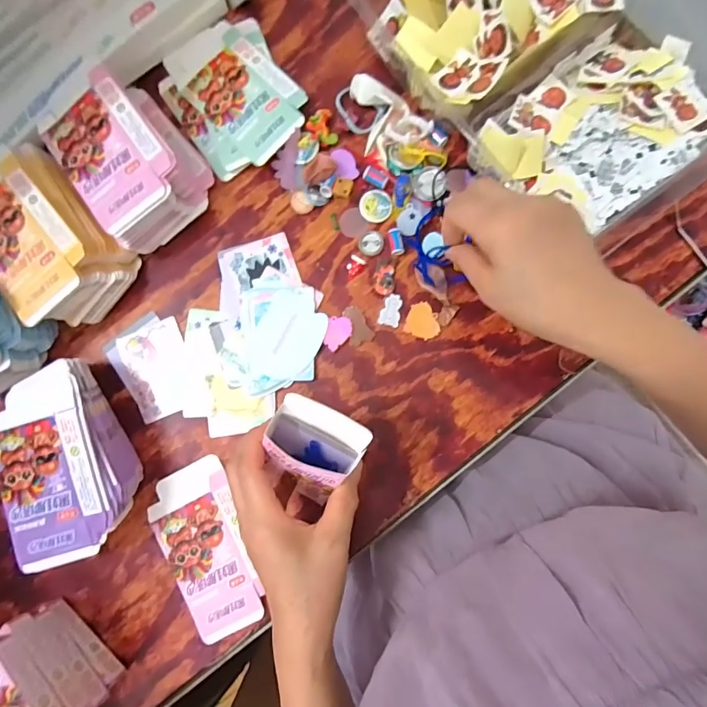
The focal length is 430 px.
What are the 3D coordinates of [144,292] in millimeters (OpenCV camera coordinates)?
(-208, -60, 421)

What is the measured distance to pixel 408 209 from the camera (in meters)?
0.40

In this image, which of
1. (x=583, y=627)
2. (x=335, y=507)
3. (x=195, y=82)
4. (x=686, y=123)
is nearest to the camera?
(x=583, y=627)

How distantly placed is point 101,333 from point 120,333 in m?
0.03

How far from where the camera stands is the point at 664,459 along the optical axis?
0.39 m

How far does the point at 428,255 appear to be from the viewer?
399 mm

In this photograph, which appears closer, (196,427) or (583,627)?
(583,627)

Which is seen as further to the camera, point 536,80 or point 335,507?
point 536,80

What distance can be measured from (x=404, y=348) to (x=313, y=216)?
0.15 metres

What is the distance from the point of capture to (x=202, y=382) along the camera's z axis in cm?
40.2

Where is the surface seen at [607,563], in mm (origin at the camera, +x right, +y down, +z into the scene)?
(125, 104, 209)

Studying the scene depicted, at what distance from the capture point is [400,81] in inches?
16.34

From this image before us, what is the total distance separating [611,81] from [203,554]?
1.815 feet

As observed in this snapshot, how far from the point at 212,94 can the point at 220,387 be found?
0.29 metres

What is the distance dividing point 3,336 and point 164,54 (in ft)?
1.02

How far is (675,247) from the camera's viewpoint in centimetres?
39.0

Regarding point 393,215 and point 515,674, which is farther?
point 393,215

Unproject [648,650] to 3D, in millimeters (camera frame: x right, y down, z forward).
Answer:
(115, 116, 165)

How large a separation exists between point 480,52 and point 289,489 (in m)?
0.41

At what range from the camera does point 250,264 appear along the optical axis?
1.352 ft

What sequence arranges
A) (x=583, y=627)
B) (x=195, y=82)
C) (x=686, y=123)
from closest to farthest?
(x=583, y=627), (x=686, y=123), (x=195, y=82)

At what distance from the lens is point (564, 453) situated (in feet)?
1.24

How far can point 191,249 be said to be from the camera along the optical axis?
1.381 ft
